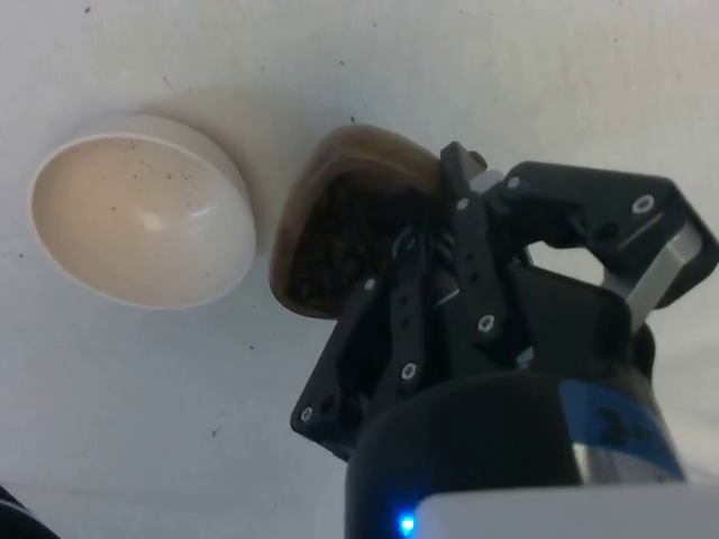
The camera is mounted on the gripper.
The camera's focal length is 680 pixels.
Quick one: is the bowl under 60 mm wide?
no
